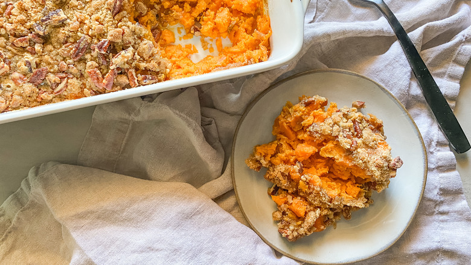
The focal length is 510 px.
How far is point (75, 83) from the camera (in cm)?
46.6
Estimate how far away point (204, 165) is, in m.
0.54
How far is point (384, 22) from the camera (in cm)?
53.8
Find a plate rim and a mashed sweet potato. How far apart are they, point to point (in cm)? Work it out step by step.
Plate rim: at (336, 72), depth ≈ 52.4 cm
Mashed sweet potato: at (323, 164), depth ≈ 50.4 cm
Gap across the image ≈ 9.5 cm
Depth gap = 52.4 - 50.4 = 2.0 cm
Total distance = sqrt(gap across the image^2 + depth gap^2) = sqrt(9.5^2 + 2.0^2) = 9.7 cm
